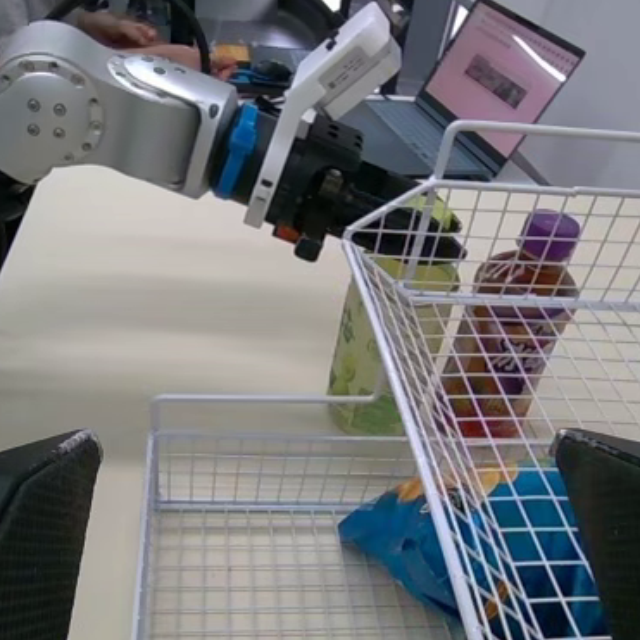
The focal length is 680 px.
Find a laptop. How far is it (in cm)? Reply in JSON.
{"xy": [502, 69], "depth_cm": 104.8}
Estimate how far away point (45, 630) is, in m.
0.078
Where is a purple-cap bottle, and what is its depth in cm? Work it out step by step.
Location: (559, 225)
Endpoints: (525, 224), (573, 248)
Span in pixels = √((573 - 525)² + (248 - 224)²) = 54 px
True span ≈ 2.6 cm
Distance from the camera = focal length · true span / span in pixels = 680 · 2.6 / 54 = 32.7 cm
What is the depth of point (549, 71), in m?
0.972
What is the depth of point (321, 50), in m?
0.316
